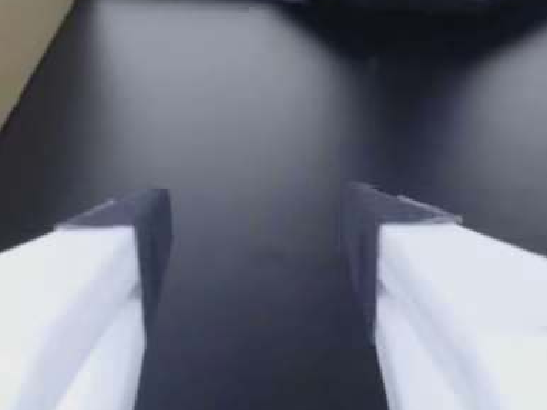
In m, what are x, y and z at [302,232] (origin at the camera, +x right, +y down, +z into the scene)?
(0.014, 0.013, 0.444)

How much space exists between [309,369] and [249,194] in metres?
0.110

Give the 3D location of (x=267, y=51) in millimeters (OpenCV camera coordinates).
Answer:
(-4, -93, 549)

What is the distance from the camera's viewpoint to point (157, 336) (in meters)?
0.404

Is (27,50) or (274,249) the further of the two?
(27,50)

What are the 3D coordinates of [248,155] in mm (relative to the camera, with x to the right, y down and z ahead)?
(-13, -26, 484)

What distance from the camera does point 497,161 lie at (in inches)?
18.68

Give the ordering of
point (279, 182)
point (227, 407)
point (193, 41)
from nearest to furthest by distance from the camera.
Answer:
1. point (227, 407)
2. point (279, 182)
3. point (193, 41)

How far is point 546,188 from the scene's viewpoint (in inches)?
18.08

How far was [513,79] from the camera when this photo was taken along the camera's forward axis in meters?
0.522

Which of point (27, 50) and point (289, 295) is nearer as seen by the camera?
point (289, 295)

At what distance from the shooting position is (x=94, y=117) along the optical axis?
51.0 cm

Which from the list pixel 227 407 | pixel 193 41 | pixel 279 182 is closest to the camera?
pixel 227 407

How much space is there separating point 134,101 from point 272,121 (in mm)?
82

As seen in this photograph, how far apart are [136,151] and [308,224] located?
0.107 m

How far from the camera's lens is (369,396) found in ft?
1.242

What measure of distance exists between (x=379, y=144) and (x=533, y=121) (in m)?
0.087

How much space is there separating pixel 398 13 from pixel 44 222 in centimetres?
26.1

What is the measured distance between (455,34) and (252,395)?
28.0 centimetres

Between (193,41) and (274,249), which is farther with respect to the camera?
(193,41)

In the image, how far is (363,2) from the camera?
0.555m

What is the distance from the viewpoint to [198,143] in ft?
1.615

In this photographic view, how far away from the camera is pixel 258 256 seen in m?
0.434
